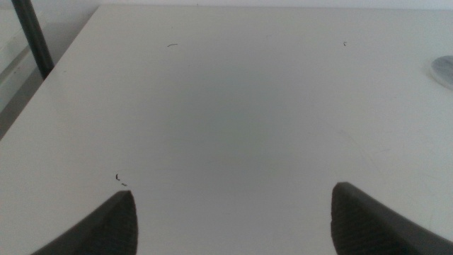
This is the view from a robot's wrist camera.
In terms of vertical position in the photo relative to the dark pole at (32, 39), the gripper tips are further down.
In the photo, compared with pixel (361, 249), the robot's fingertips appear higher.
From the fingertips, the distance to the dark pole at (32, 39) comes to 371 mm.
